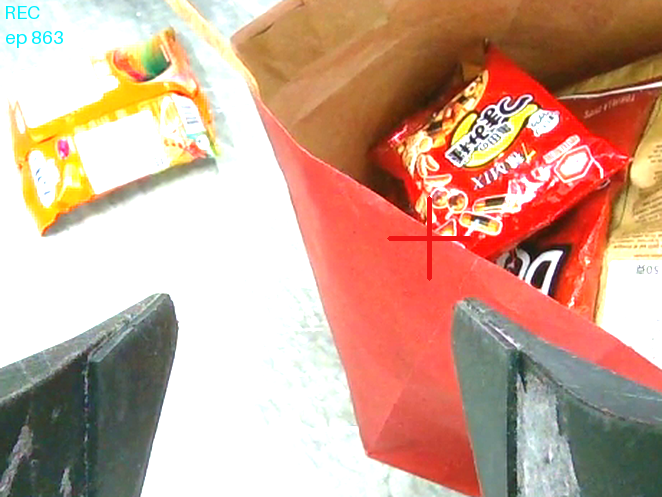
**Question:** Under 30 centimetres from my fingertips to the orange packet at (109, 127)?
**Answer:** Nope.

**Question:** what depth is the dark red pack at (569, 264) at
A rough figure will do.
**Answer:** 29 centimetres.

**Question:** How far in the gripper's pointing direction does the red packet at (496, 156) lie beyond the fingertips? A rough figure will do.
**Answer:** 15 centimetres.

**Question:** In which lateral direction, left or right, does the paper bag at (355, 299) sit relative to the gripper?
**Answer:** Right.

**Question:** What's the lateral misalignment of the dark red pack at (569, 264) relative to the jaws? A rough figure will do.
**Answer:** 12 centimetres right.

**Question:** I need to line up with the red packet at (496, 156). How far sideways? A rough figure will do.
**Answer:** 9 centimetres right.

